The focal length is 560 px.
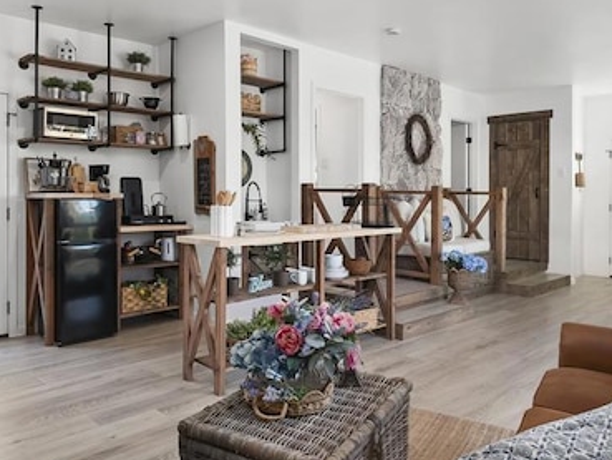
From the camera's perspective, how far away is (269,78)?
550cm

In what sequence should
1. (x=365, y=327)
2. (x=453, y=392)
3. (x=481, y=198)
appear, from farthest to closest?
(x=481, y=198)
(x=365, y=327)
(x=453, y=392)

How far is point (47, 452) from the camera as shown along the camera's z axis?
2662 mm

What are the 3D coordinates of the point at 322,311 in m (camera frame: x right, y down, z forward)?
(0.05, 0.27, 1.90)

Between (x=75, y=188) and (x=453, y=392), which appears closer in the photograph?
(x=453, y=392)

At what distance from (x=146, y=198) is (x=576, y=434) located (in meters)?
4.64

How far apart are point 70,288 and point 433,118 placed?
495cm

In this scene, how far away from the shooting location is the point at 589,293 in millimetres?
7000

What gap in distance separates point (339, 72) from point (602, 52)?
2727mm

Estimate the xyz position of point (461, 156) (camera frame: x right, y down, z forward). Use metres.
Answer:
(2.41, -1.14, 8.66)

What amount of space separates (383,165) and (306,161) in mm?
1288

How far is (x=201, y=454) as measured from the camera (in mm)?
1747

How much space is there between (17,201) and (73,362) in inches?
62.7

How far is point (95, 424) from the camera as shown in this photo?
2979 mm

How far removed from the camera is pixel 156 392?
3431 millimetres

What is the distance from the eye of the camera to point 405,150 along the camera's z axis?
22.6 feet

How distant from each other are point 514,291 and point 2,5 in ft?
19.7

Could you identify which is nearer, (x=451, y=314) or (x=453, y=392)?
(x=453, y=392)

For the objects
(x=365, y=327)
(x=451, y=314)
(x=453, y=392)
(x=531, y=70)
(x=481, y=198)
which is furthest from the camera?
(x=481, y=198)

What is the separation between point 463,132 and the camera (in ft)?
28.3

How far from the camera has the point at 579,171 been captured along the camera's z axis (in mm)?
8095

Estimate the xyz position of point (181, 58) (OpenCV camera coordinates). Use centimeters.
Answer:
(-117, -161, 520)

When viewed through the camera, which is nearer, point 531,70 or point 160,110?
point 160,110
